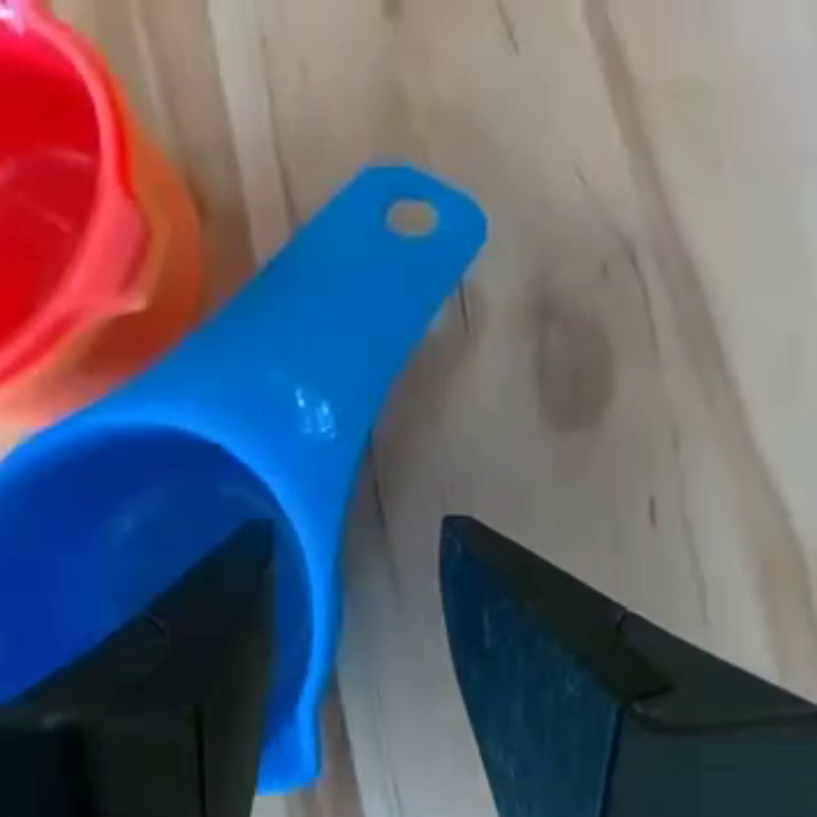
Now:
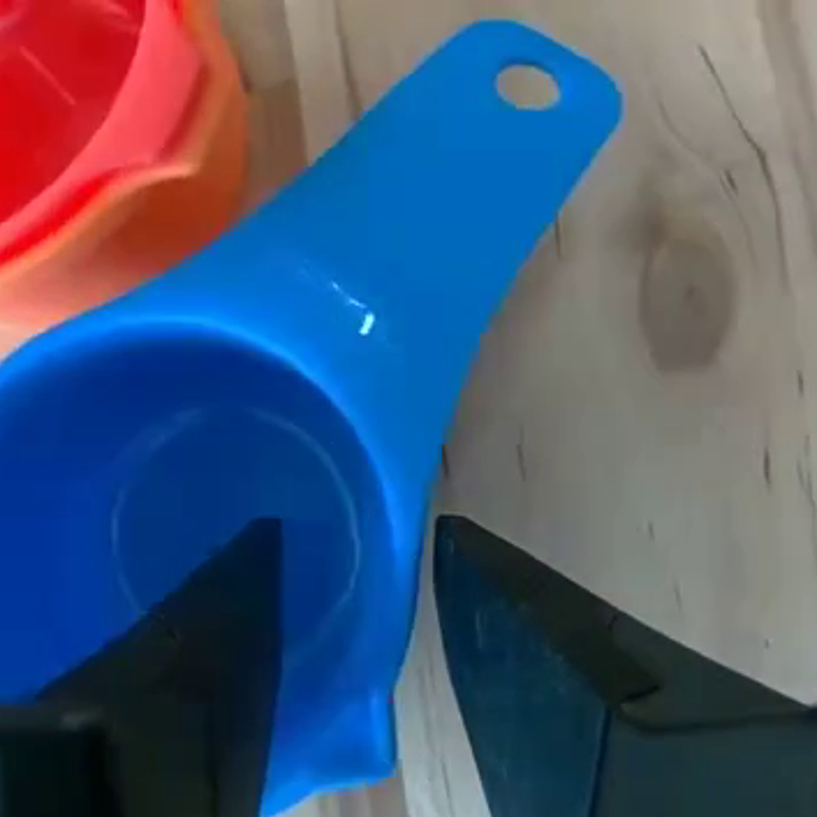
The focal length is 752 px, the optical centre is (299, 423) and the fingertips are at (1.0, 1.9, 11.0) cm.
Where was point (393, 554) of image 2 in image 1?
[311, 597]
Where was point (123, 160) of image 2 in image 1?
[92, 297]
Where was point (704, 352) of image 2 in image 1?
[591, 413]
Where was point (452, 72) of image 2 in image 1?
[354, 209]
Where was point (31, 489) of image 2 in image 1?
[31, 558]
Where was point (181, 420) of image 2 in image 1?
[148, 497]
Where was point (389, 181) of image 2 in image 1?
[302, 299]
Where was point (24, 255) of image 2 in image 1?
[18, 374]
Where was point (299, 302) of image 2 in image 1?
[239, 397]
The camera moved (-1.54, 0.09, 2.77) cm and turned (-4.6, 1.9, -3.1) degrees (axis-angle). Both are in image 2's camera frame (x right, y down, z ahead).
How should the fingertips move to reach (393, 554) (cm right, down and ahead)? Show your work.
Match in image 1: (311, 597)
Lens distortion: small
With the camera's turn undone = (311, 597) rotated by (4.6, -1.9, 3.1) degrees = (278, 534)
Disparity in x = 278 - 393 = -115 px
Pixels from centre = 278 - 299 = -21 px
Depth = (focal length * move right - pixels from centre * move ahead) / disparity = (752 * (-1.54) - (-21) * 2.77) / (-115) = (-1158.08 - (-58.17)) / (-115) = -1099.91 / (-115) = 9.6 cm
Right of the camera = (x - centre x) * depth / focal length = (393 - 299) * 9.6 / 752 = 1.2 cm
Down from the camera = (y - centre y) * depth / focal length = (554 - 423) * 9.6 / 752 = 1.7 cm
Offset = (right, down, depth) - fingertips = (1.2, 1.7, 9.6) - (1.0, 1.9, 11.0) = (0.2, -0.2, -1.4) cm
If I closed now, would that point be between the fingertips? yes
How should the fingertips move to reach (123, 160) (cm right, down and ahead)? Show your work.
Match in image 1: (92, 297)
Lens distortion: small
With the camera's turn undone = (92, 297) rotated by (4.6, -1.9, 3.1) degrees = (70, 220)
Disparity in y = 220 - 160 = 60 px
Pixels from centre = 220 - 423 = -203 px
Depth = (focal length * move down - pixels from centre * move ahead) / disparity = (752 * 0.09 - (-203) * 2.77) / 60 = (67.68 - (-562.31)) / 60 = 629.99 / 60 = 10.5 cm
Right of the camera = (x - centre x) * depth / focal length = (123 - 299) * 10.5 / 752 = -2.5 cm
Down from the camera = (y - centre y) * depth / focal length = (160 - 423) * 10.5 / 752 = -3.7 cm
Offset = (right, down, depth) - fingertips = (-2.5, -3.7, 10.5) - (1.0, 1.9, 11.0) = (-3.5, -5.6, -0.5) cm
If I closed now, would that point be between the fingertips? no
